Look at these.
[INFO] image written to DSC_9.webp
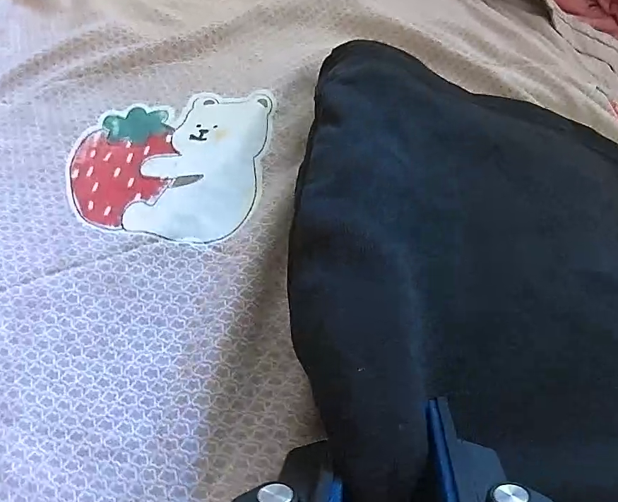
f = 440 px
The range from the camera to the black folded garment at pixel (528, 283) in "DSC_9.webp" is 138 mm.
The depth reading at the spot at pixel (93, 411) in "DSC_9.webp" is 110 mm.
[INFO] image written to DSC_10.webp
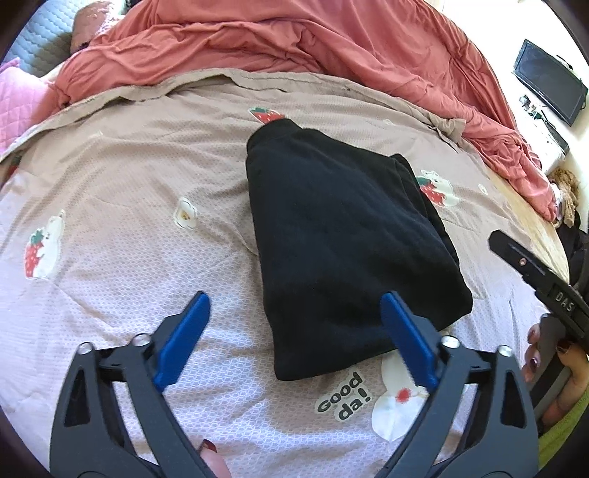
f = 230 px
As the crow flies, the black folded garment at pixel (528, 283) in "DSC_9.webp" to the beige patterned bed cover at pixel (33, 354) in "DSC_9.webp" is 168 mm.
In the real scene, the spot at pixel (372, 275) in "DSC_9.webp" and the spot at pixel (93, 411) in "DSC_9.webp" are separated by 92 mm, point to point.
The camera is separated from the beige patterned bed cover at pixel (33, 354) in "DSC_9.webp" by 116 mm.
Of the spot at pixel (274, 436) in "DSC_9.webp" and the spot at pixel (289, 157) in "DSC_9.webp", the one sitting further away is the spot at pixel (289, 157) in "DSC_9.webp".
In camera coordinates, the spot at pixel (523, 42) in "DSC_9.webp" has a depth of 331 mm.
